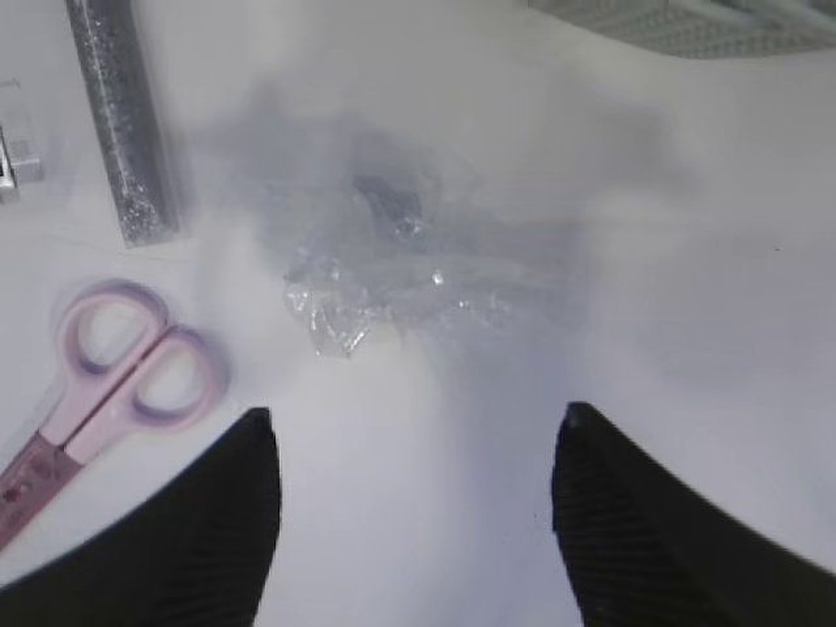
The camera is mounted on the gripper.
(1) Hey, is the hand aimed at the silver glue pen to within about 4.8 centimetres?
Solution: No.
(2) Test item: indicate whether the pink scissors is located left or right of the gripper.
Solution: left
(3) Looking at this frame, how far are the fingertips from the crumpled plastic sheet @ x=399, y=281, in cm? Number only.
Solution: 9.8
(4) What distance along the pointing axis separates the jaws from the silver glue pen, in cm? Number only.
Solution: 9.7
